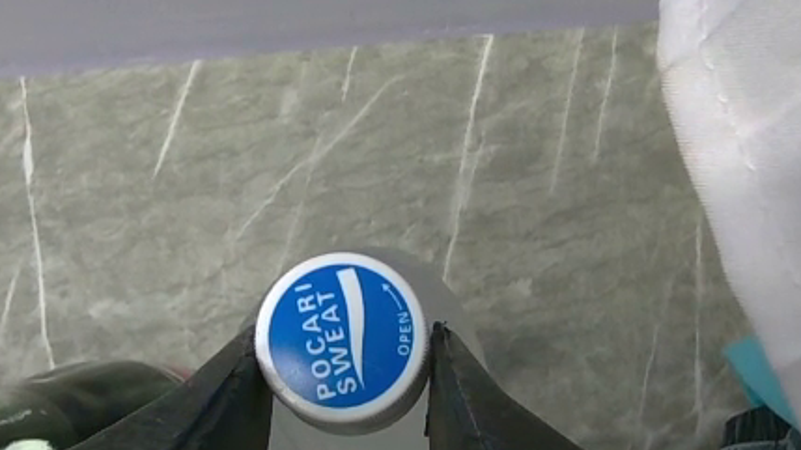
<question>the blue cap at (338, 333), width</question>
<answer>2.9 cm</answer>
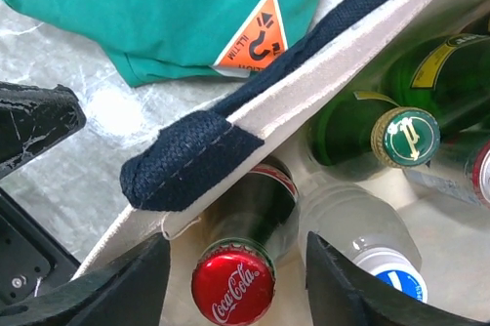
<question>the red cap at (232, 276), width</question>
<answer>2.6 cm</answer>
